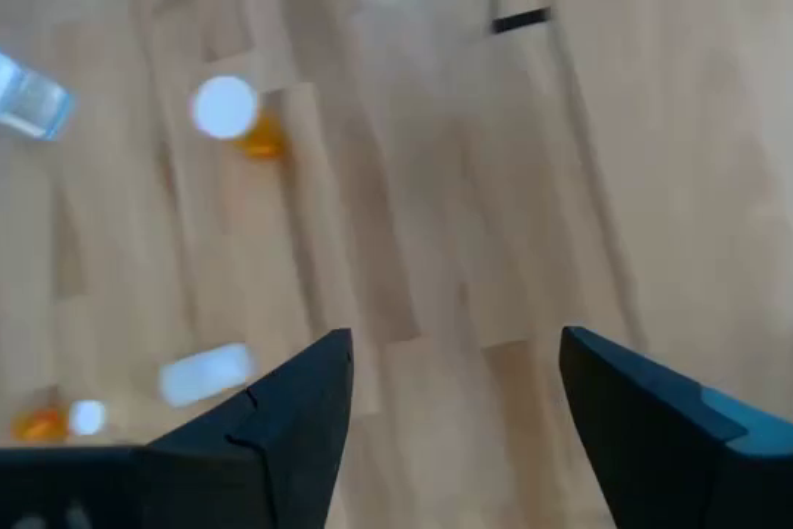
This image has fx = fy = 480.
* **the white bottle at (6,93) offset left or right:** 32 centimeters left
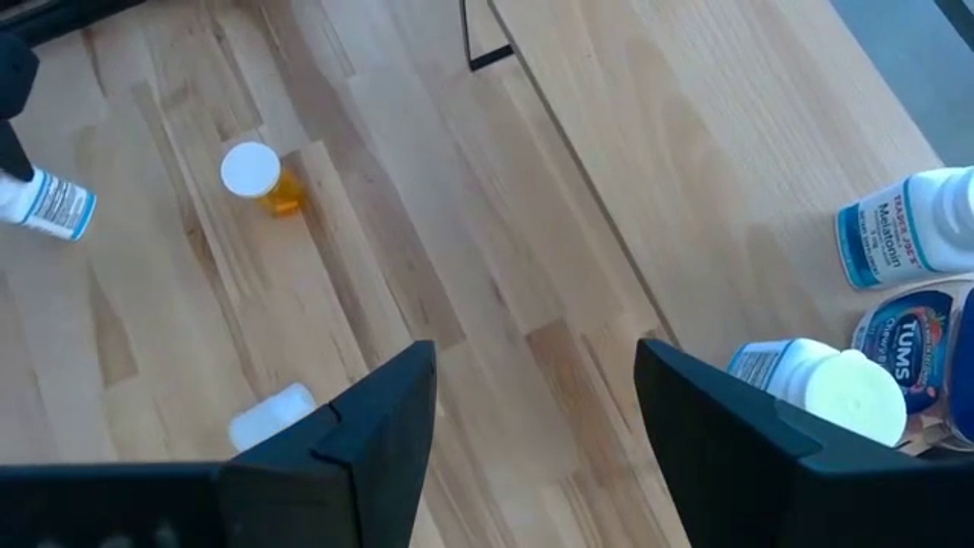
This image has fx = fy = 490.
* **the white bottle at (904,229) offset left or right:** 19 centimeters right
